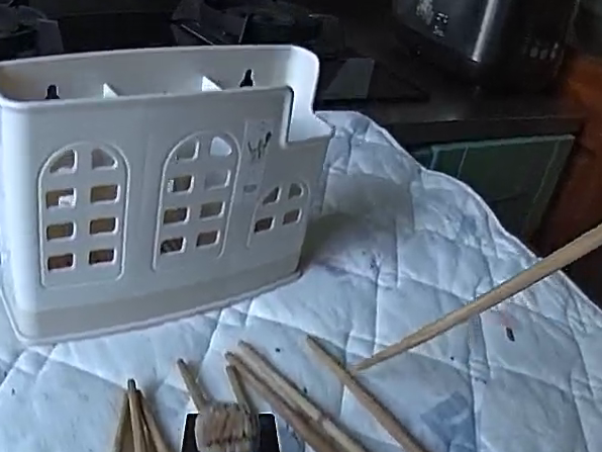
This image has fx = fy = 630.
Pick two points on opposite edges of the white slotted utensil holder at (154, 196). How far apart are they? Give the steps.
Real span ~ 15.7 cm
Edge pixels: (150, 48), (175, 318)
Span in pixels = sqrt((175 - 150)**2 + (318 - 48)**2) = 271 px
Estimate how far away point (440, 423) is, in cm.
33.1
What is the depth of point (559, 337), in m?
0.41
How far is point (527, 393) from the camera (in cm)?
35.7
